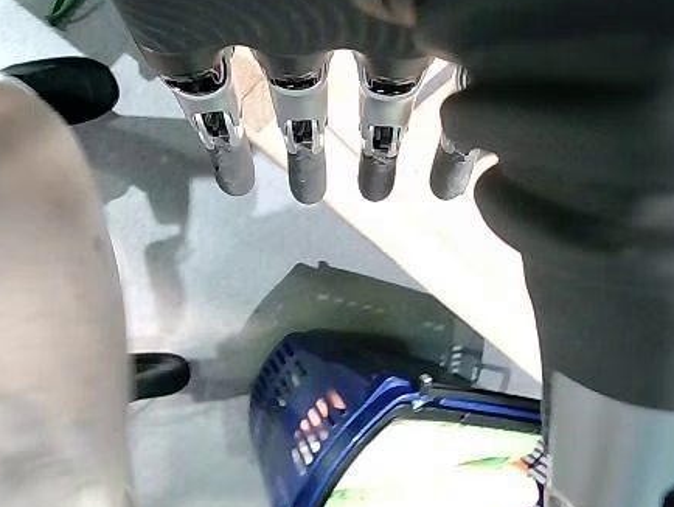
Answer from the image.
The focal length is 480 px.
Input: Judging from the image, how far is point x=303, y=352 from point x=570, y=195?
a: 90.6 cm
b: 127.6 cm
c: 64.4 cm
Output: c
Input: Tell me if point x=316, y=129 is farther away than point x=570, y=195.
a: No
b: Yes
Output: b
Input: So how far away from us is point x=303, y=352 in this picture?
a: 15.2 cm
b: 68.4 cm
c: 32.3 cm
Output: b
